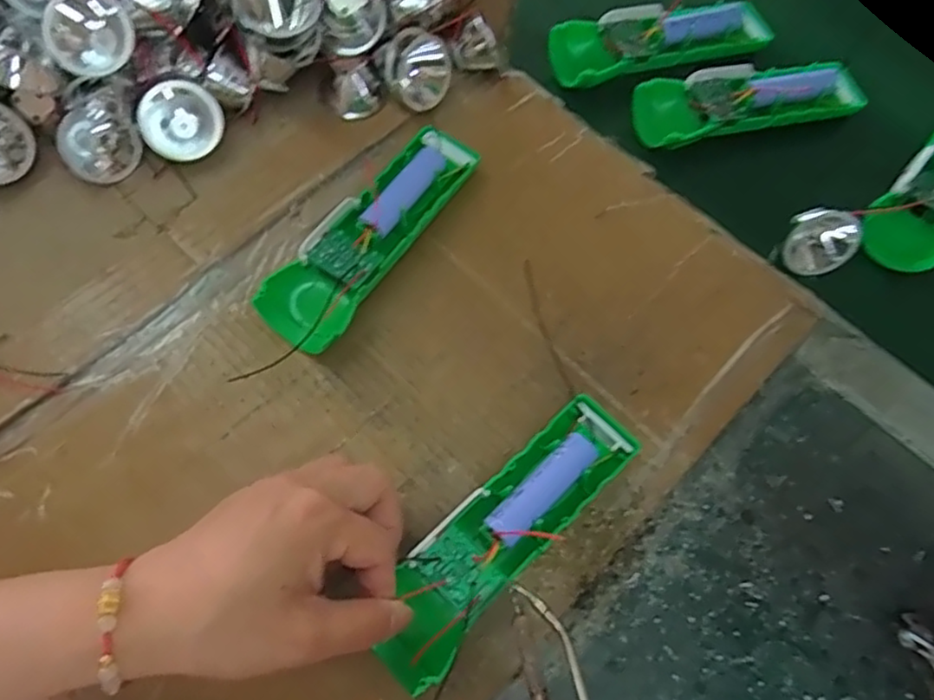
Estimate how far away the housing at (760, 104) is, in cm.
44.8
